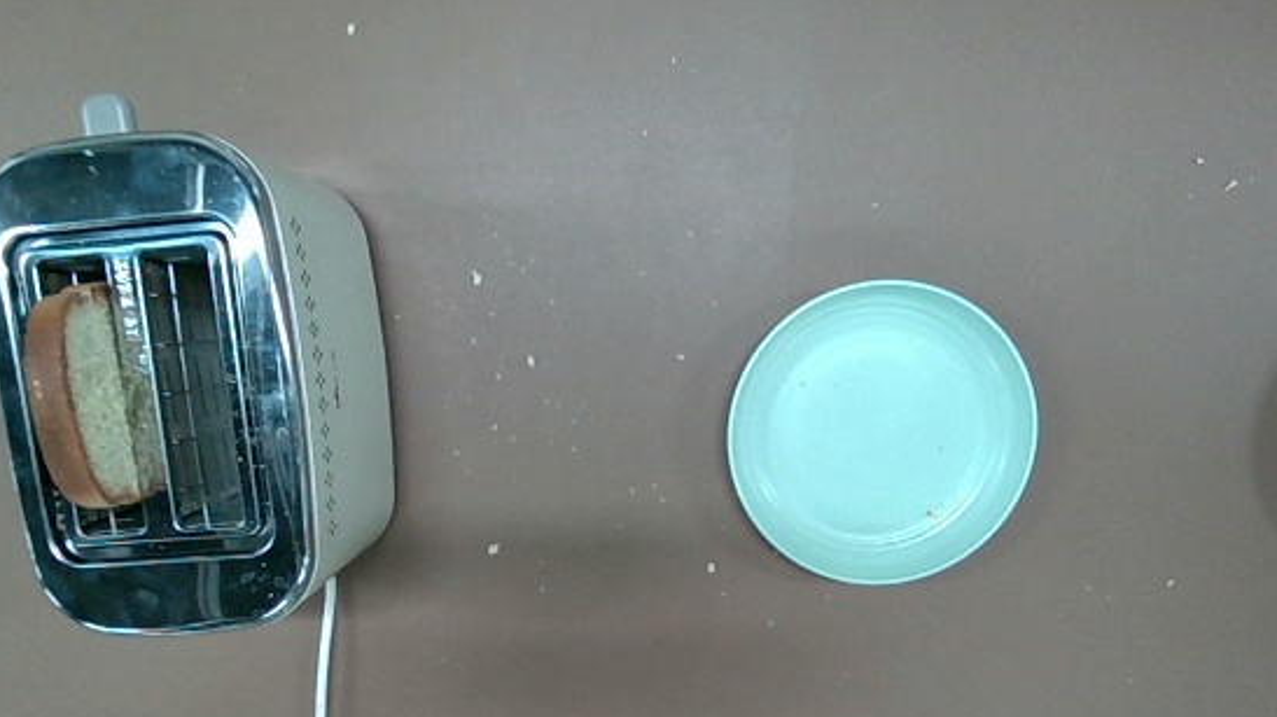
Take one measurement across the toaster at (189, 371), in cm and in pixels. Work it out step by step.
Real size ≈ 24.4 cm
Opposite edges: (155, 130), (226, 628)
Size in the image = √((226 − 155)² + (628 − 130)²) = 503 px
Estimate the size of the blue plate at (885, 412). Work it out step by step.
Real size ≈ 19.7 cm
Opposite edges: (729, 432), (1037, 432)
Size in the image = 1037 − 729 = 308 px
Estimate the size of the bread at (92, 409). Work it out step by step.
Real size ≈ 10.3 cm
Opposite edges: (67, 287), (113, 506)
Size in the image = √((113 − 67)² + (506 − 287)²) = 224 px
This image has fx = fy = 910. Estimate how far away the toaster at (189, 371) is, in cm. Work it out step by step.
Distance from the camera = focal length × real size ÷ size in the image = 910 × 24.4 ÷ 503 = 44.1 cm
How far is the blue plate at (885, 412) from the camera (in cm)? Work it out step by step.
Distance from the camera = focal length × real size ÷ size in the image = 910 × 19.7 ÷ 308 = 58.2 cm
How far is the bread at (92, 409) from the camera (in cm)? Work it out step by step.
Distance from the camera = focal length × real size ÷ size in the image = 910 × 10.3 ÷ 224 = 41.8 cm
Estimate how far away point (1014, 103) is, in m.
0.56
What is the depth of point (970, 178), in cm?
57.4
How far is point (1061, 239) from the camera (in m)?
0.58
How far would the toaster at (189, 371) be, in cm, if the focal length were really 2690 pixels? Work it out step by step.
Distance from the camera = focal length × real size ÷ size in the image = 2690 × 24.4 ÷ 503 = 130.5 cm
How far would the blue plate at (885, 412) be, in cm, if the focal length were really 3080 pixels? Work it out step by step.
Distance from the camera = focal length × real size ÷ size in the image = 3080 × 19.7 ÷ 308 = 197.0 cm
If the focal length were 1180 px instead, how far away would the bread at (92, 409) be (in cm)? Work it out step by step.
Distance from the camera = focal length × real size ÷ size in the image = 1180 × 10.3 ÷ 224 = 54.3 cm
